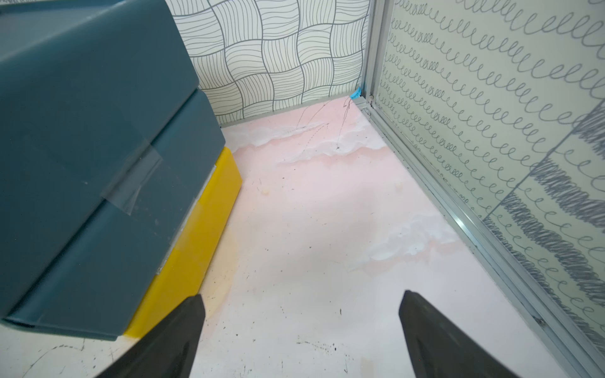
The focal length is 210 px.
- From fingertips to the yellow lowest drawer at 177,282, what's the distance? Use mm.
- 180 mm.
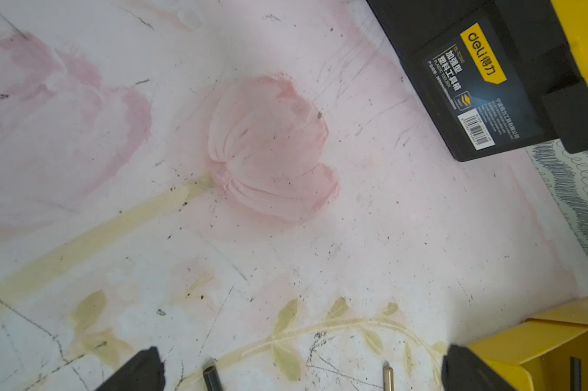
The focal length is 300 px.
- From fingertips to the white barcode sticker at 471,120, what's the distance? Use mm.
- 299 mm.
